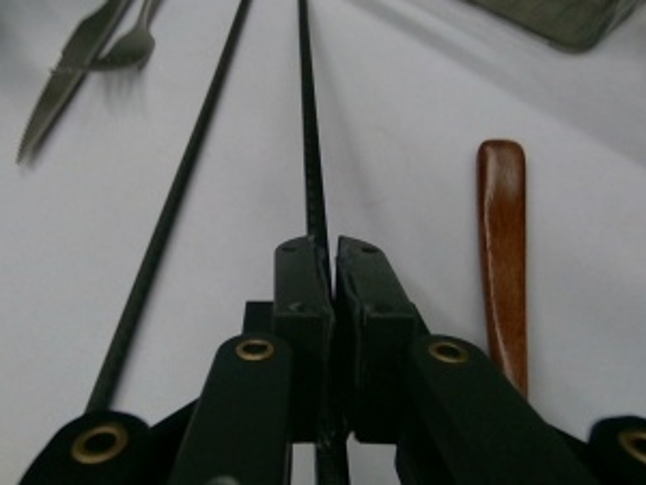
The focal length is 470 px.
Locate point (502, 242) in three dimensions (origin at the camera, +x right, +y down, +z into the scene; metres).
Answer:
(0.057, 0.000, 0.155)

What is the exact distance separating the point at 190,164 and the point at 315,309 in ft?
0.439

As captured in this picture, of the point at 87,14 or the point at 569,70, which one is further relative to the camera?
the point at 87,14

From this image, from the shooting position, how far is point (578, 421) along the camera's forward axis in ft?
0.437

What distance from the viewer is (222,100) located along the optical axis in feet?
0.669

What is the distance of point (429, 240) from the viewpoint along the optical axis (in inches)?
6.45

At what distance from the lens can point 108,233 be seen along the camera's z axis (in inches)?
6.89

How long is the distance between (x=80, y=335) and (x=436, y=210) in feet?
0.433

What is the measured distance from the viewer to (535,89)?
0.629 feet

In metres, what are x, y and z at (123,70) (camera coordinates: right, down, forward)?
(-0.097, -0.084, 0.219)

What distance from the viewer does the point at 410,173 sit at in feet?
0.581

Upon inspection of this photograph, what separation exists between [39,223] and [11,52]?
0.120m

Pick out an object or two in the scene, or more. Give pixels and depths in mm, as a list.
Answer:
- brown wooden spoon [502, 240]: 155 mm

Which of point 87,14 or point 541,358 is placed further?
point 87,14

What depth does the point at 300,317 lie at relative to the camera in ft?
0.234

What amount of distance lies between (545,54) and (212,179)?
0.146 meters

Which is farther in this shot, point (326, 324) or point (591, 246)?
point (591, 246)

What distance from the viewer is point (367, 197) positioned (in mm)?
174
